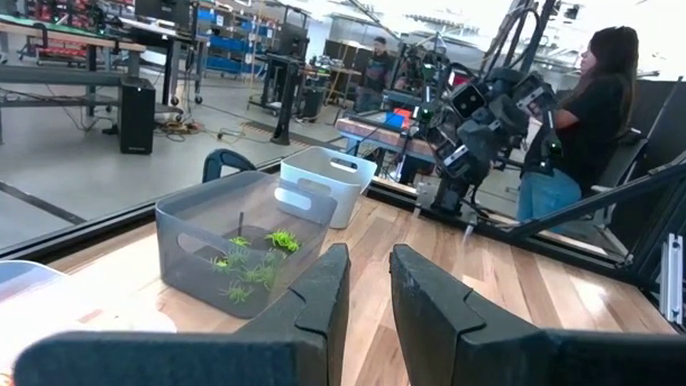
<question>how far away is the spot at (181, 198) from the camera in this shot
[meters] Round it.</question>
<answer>0.39 meters</answer>
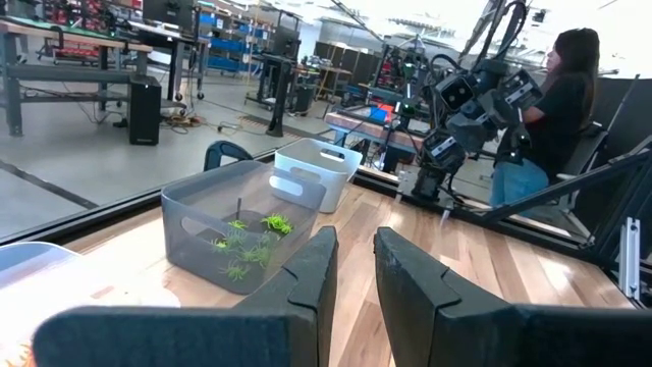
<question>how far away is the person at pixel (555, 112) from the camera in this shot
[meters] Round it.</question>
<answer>1.55 meters</answer>
